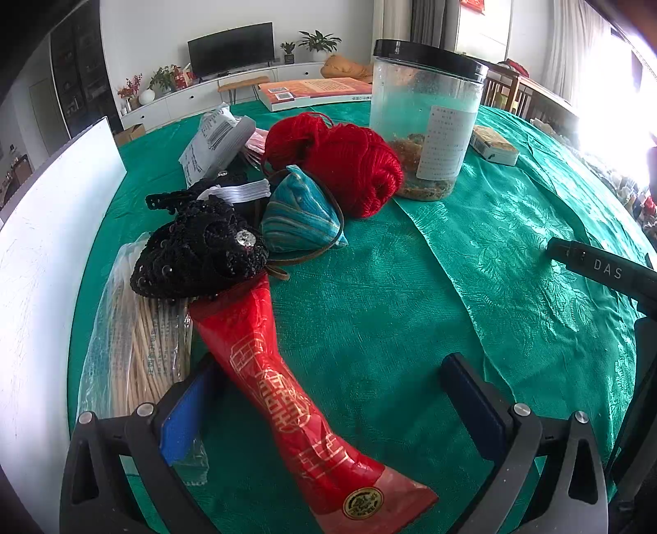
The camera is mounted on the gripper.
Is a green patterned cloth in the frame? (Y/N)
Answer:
Y
